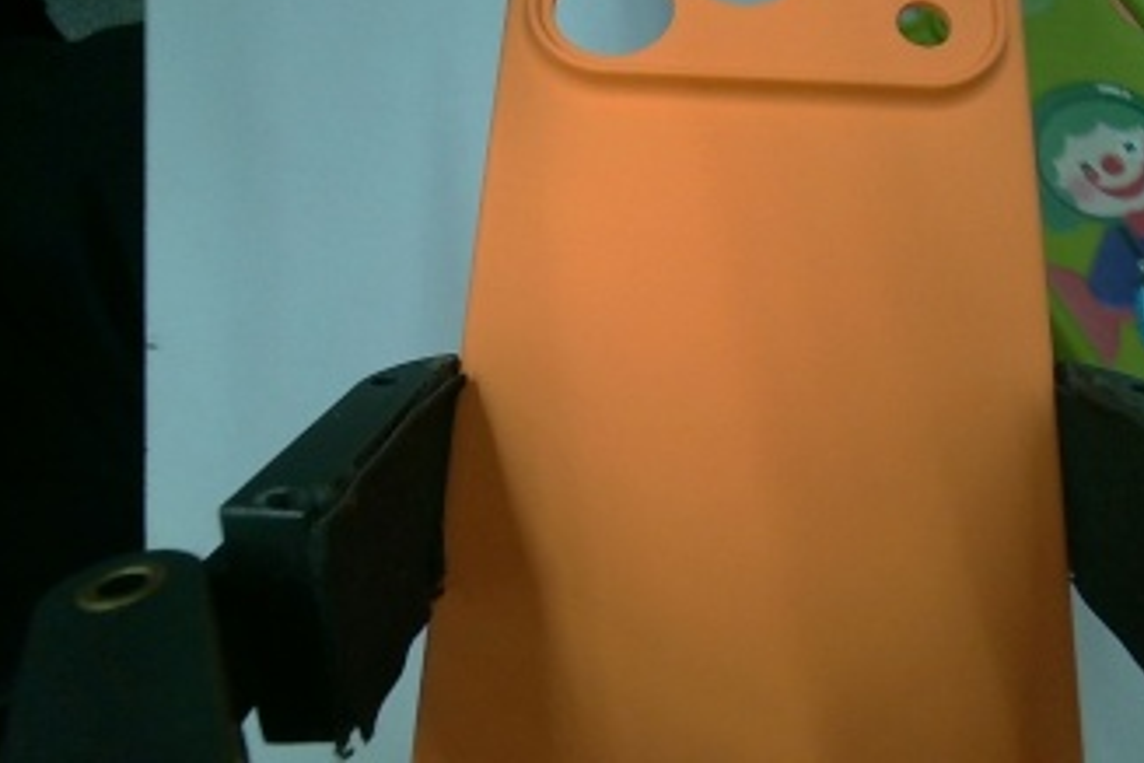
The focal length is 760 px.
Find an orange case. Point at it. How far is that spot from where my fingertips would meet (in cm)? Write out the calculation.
Where the fingertips would meet: pixel (735, 387), depth: about 11.2 cm
Orange case: pixel (760, 551), depth: about 7.9 cm
Ahead = object depth - fingertip depth = 7.9 - 11.2 = -3.3 cm
Right of the fingertips: about 0.0 cm
Down from the fingertips: about 1.5 cm
Straight-line distance = sqrt(ahead^2 + right^2 + down^2) = sqrt((-3.3)^2 + 0.0^2 + 1.5^2) = 3.6 cm
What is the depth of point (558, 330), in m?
0.085
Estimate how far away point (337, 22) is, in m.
0.207
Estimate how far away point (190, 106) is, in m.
0.199
